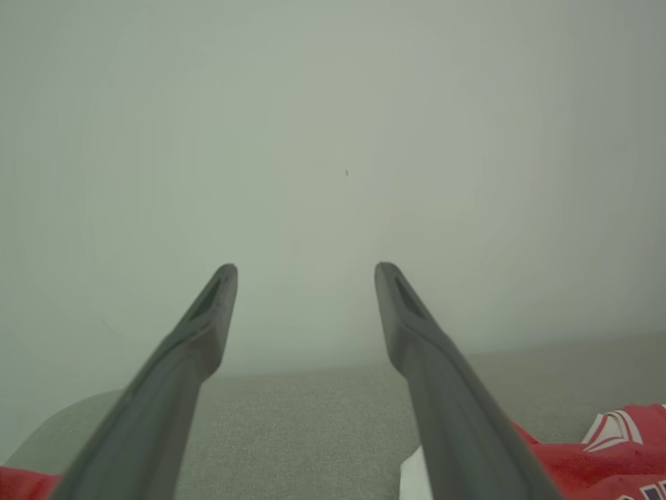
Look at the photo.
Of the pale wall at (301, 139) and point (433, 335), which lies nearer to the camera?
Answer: Point (433, 335).
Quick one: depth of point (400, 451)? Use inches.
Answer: 12 in.
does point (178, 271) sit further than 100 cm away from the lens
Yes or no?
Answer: No.
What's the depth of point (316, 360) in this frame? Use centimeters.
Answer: 59 cm.
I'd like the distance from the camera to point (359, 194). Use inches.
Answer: 21 in.
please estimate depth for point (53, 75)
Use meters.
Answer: 0.43 m.
